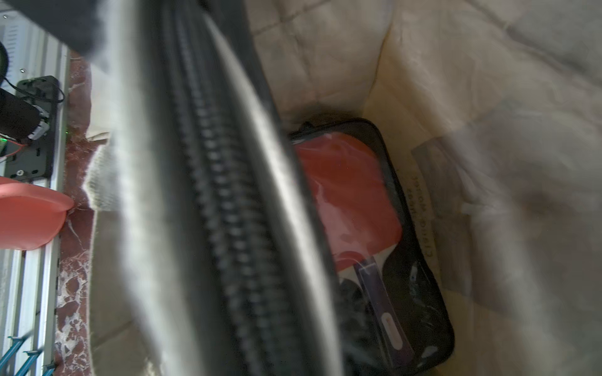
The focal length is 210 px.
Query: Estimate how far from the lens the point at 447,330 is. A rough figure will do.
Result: 9 in
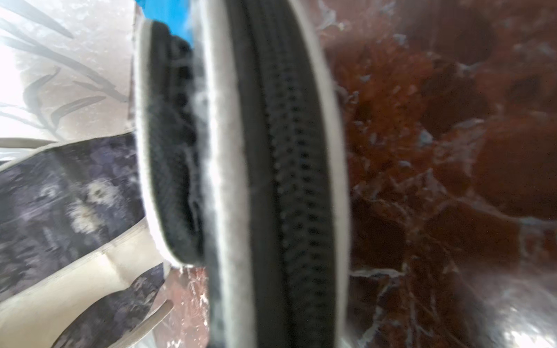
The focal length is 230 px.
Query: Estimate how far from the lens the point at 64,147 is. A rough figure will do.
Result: 11 in
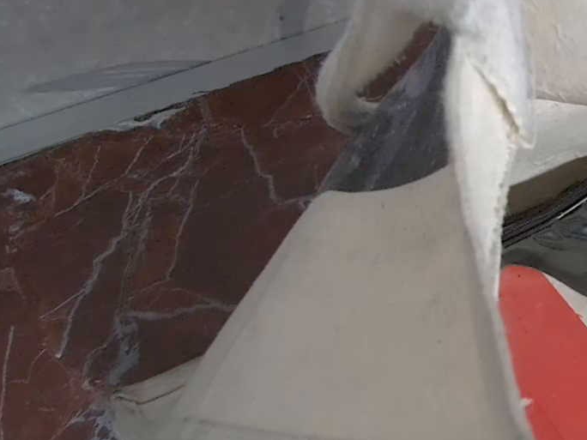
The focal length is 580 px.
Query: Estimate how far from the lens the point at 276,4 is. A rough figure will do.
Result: 17 in
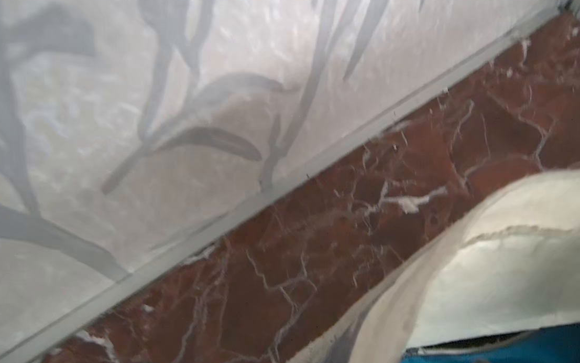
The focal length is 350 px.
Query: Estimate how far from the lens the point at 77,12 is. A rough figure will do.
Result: 9 in
